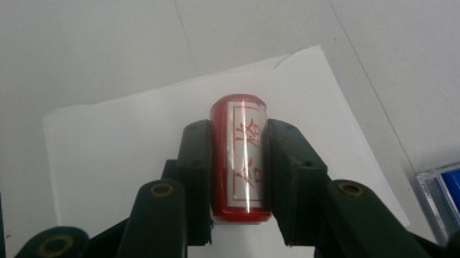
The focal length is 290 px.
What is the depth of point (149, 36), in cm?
16.3
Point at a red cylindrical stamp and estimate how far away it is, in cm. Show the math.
Position in the image: (237, 115)
Opposite edges: (239, 94), (241, 221)
Size in the image = sqrt((241 - 239)^2 + (221 - 94)^2) = 127 px
True size ≈ 4.2 cm
Distance from the camera = focal length * true size / size in the image = 290 * 4.2 / 127 = 9.6 cm
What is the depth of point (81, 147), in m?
0.141
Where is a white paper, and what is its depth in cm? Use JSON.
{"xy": [113, 138], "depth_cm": 14.3}
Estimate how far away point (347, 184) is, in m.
0.072
